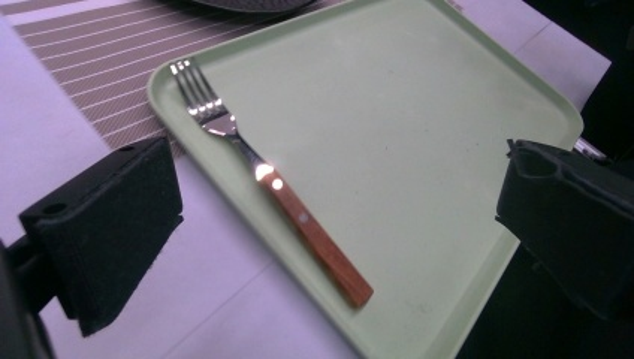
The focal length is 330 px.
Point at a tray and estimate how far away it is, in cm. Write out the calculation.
Position in the image: (379, 99)
Opposite edges: (287, 21), (501, 271)
Size in the image = sqrt((501 - 287)^2 + (271 - 21)^2) = 329 px
True size: about 27.1 cm
Depth = focal length * true size / size in the image = 330 * 27.1 / 329 = 27.2 cm
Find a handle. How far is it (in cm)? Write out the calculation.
Position in the image: (355, 287)
Opposite edges: (257, 167), (366, 302)
Size in the image = sqrt((366 - 257)^2 + (302 - 167)^2) = 174 px
True size: about 11.0 cm
Depth = focal length * true size / size in the image = 330 * 11.0 / 174 = 20.9 cm
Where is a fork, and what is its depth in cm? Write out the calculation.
Position in the image: (208, 111)
Opposite edges: (172, 63), (362, 306)
Size in the image = sqrt((362 - 172)^2 + (306 - 63)^2) = 308 px
True size: about 21.2 cm
Depth = focal length * true size / size in the image = 330 * 21.2 / 308 = 22.7 cm
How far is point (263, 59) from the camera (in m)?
0.276
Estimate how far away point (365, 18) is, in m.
0.350
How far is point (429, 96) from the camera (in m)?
0.317
